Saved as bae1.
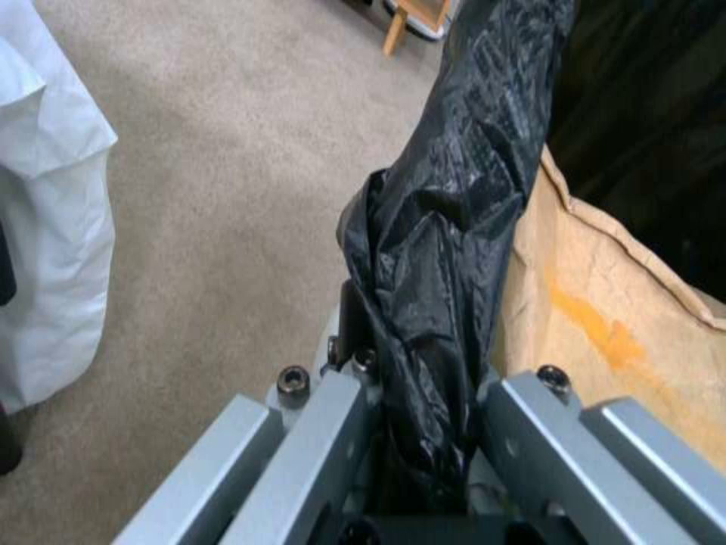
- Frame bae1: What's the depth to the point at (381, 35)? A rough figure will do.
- By my estimate, the point at (381, 35) is 148 cm from the camera.
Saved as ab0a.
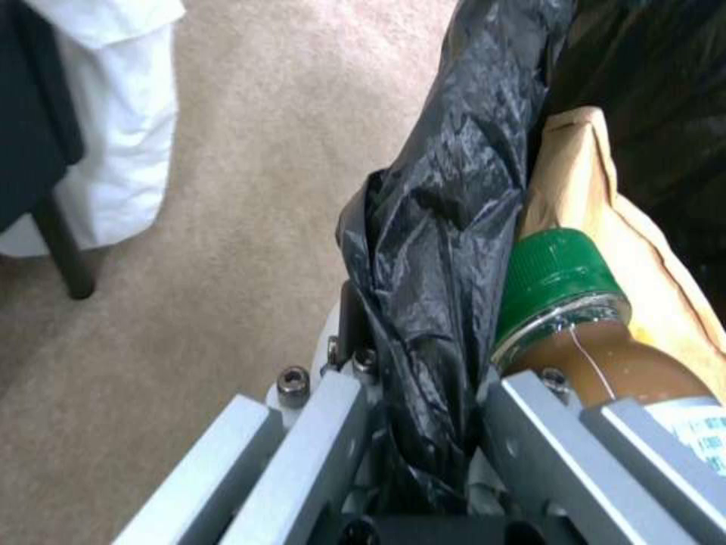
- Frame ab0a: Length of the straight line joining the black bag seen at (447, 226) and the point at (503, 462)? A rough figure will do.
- The direct distance between the black bag seen at (447, 226) and the point at (503, 462) works out to 5 cm.
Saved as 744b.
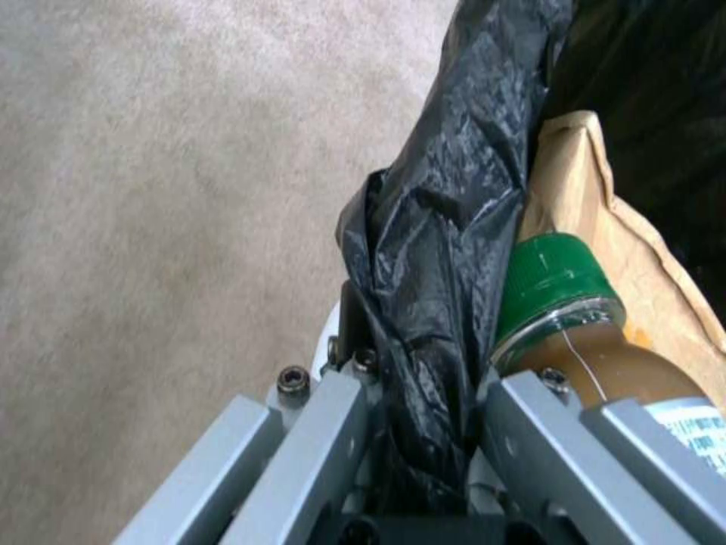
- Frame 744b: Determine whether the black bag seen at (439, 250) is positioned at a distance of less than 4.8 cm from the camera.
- no
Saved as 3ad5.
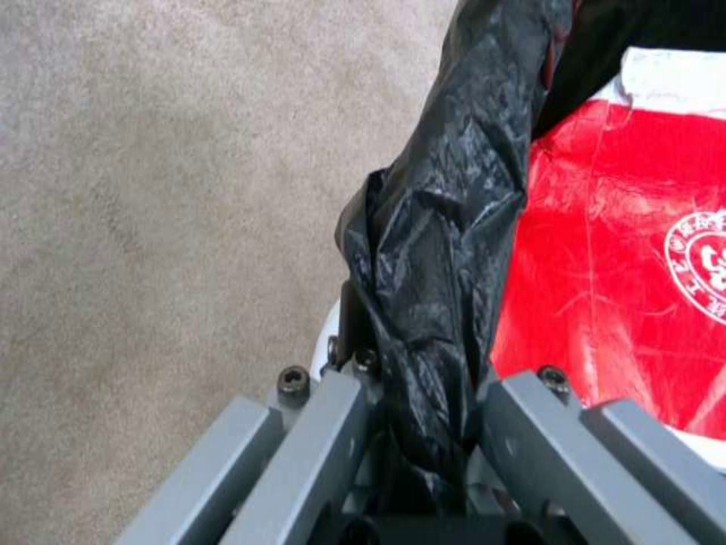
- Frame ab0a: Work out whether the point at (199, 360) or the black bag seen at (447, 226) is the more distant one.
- Comparing how far the point at (199, 360) and the black bag seen at (447, 226) are from the camera, the farther is the point at (199, 360).
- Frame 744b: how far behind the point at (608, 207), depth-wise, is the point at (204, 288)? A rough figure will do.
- Subtracting the depth of the point at (608, 207) from that of the point at (204, 288) gives 35 cm.
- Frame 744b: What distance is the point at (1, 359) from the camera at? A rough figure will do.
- The depth of the point at (1, 359) is 39 cm.
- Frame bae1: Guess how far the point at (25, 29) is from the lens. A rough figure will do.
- Looking through the camera, the point at (25, 29) is about 20 cm away.
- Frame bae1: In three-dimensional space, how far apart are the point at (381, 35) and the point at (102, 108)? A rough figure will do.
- The actual distance between the point at (381, 35) and the point at (102, 108) is close to 110 cm.
